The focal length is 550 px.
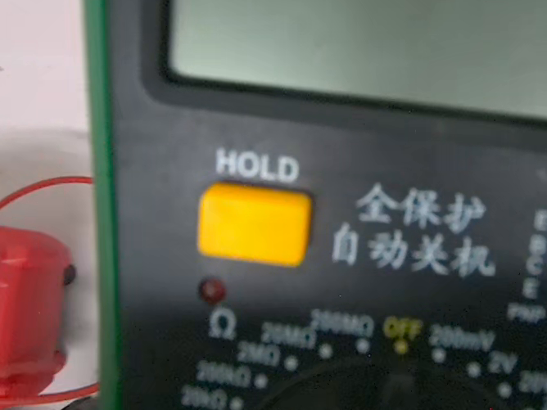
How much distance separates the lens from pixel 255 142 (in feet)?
0.210

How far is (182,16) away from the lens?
0.200ft

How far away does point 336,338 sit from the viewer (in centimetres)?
7.1

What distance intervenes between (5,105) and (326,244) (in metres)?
0.346

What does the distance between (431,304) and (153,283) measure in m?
0.034

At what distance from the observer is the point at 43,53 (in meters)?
0.367

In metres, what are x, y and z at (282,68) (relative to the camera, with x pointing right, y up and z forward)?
(0.001, 0.015, 0.061)

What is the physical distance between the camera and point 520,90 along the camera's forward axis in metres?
0.057

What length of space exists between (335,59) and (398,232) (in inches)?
0.80

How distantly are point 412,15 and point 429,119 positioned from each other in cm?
1.1

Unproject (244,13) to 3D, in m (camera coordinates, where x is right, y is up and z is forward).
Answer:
(-0.003, 0.020, 0.060)

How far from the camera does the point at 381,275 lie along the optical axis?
0.219 feet

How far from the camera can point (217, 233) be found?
0.068 meters

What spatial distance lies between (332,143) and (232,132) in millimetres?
11

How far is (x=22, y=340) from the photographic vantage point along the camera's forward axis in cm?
28.4

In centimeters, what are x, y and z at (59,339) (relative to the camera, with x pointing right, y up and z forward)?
(-10.8, -6.2, 33.0)

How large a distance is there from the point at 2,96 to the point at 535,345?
14.41 inches

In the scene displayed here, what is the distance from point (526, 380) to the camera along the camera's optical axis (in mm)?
68
